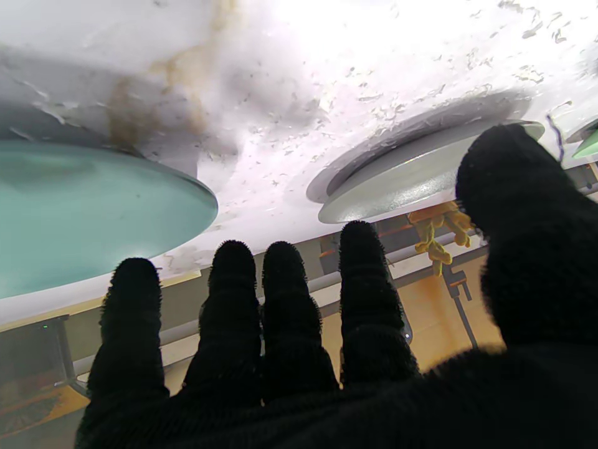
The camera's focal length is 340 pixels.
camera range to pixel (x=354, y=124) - 17.8 cm
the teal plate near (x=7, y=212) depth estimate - 13.4 cm
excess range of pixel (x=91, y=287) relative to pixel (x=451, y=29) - 20.7 cm
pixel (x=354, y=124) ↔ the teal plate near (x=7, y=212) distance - 16.3 cm
